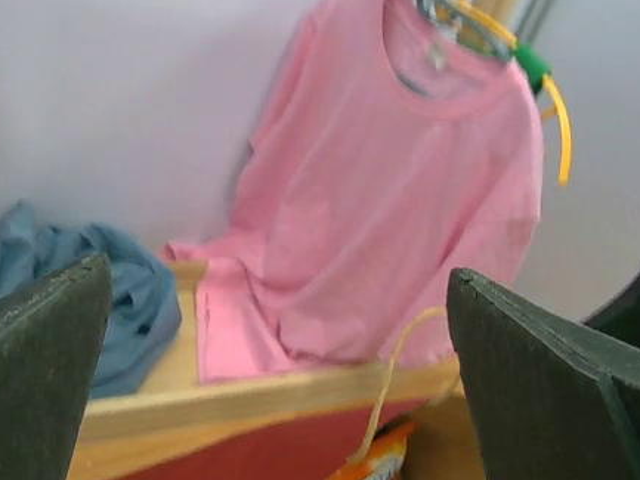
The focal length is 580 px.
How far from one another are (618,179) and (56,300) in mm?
918

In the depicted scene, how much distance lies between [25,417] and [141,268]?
598 mm

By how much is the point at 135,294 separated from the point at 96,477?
0.644ft

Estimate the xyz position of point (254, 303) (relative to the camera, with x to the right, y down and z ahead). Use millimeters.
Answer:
(-94, 91, 835)

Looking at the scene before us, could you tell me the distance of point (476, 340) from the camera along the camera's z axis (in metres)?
0.131

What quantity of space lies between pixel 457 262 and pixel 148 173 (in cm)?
42.5

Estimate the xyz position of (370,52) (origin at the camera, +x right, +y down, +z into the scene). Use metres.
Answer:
(0.058, -0.217, 0.659)

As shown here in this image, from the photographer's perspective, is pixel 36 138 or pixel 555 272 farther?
pixel 555 272

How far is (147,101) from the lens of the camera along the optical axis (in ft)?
2.292

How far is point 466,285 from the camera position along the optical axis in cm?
13.8

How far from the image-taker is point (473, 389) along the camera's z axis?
0.134 metres

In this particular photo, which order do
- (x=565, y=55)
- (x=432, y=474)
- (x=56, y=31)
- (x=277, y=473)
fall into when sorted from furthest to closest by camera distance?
1. (x=565, y=55)
2. (x=56, y=31)
3. (x=432, y=474)
4. (x=277, y=473)

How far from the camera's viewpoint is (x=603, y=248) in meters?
0.908

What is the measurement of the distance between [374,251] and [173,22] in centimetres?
35.8

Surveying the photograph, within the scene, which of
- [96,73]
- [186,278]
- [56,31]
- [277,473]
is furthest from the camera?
[186,278]

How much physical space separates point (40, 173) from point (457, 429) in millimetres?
546

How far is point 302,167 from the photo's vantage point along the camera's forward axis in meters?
0.764

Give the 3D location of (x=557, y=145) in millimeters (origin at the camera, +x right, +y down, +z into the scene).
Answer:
(384, -154, 950)

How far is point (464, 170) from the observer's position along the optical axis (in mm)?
580

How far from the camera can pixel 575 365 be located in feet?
0.291

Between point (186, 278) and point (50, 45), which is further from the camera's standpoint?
point (186, 278)

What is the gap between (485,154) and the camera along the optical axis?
559 millimetres

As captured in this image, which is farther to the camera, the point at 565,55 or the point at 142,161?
the point at 565,55
